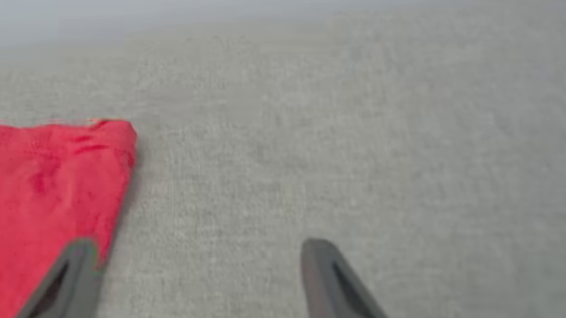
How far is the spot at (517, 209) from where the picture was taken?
8.3 inches
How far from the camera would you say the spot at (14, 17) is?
17.8 inches
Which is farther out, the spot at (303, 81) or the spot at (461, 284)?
The spot at (303, 81)
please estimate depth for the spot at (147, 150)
9.4 inches
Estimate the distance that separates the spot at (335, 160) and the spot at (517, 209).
2.8 inches
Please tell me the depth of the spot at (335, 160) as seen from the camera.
9.0 inches
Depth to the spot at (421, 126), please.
9.5 inches
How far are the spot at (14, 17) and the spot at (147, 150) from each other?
12.1 inches
